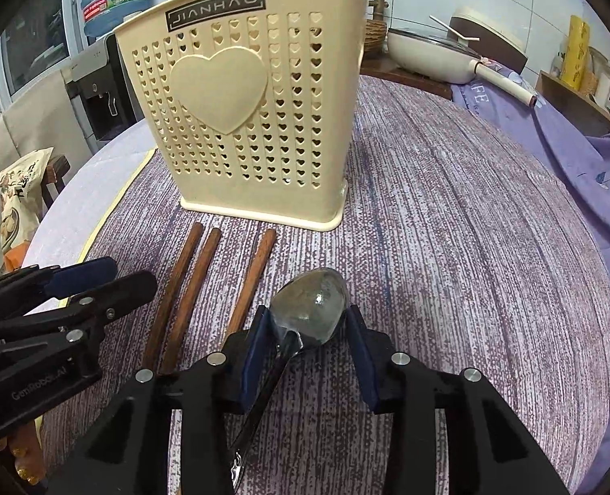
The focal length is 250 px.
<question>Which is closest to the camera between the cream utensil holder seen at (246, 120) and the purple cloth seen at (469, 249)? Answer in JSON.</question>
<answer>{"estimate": "cream utensil holder"}</answer>
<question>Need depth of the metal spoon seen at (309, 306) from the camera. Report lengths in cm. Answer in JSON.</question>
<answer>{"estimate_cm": 11.6}</answer>
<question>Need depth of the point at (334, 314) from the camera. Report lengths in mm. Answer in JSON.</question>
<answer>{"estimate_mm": 118}</answer>
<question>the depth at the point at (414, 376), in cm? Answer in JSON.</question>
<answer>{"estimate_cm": 6.7}</answer>
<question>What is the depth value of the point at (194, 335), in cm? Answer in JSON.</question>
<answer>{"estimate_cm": 12.6}</answer>
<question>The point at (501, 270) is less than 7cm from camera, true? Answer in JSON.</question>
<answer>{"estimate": false}</answer>
